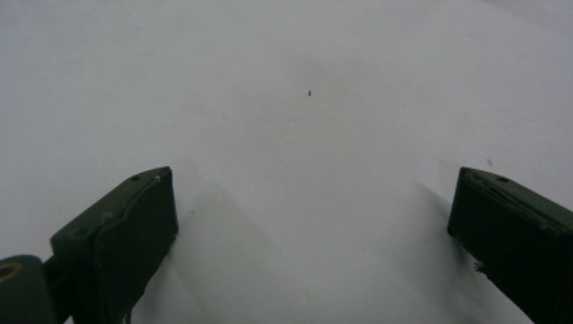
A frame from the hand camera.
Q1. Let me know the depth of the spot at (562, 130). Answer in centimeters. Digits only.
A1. 11.4

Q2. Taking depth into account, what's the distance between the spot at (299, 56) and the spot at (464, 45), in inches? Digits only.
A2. 3.0

